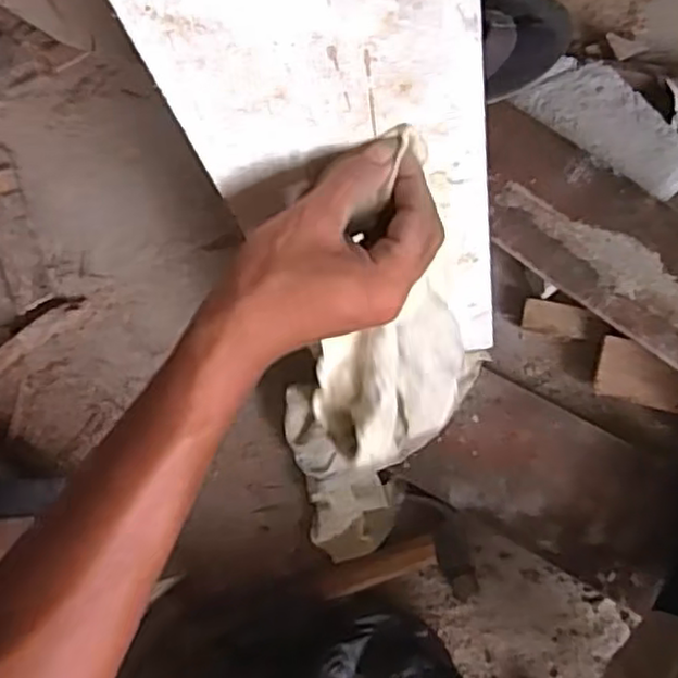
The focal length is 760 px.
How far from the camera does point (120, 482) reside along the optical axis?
0.361m

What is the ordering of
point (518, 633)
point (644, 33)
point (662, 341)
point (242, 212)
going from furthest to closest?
point (644, 33) → point (518, 633) → point (662, 341) → point (242, 212)

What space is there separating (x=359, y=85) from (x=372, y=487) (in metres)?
0.420

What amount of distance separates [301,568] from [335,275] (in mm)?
406

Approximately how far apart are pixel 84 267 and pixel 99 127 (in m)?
0.156

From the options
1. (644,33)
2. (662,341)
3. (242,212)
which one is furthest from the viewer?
(644,33)

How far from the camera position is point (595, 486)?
64.2 centimetres

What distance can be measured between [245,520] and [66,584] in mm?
368

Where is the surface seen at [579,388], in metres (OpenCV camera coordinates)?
(0.225, 0.044, 0.696)

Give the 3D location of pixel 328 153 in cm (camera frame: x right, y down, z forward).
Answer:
(-0.5, -9.9, 39.4)

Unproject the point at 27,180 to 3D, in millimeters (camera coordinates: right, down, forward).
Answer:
(-315, -166, 797)

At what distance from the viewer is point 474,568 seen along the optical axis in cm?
67.8

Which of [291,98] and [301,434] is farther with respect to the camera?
[301,434]

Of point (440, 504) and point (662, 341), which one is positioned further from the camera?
point (440, 504)

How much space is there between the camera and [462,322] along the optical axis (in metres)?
0.617

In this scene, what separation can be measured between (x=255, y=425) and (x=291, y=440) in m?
0.060

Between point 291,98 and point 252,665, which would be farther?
point 252,665

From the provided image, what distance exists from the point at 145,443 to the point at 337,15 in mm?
210

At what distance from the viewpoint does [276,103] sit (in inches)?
14.04

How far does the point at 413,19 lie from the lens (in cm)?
32.6

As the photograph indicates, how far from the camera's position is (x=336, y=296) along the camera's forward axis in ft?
1.197

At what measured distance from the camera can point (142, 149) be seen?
2.620 ft

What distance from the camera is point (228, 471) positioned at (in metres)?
0.721
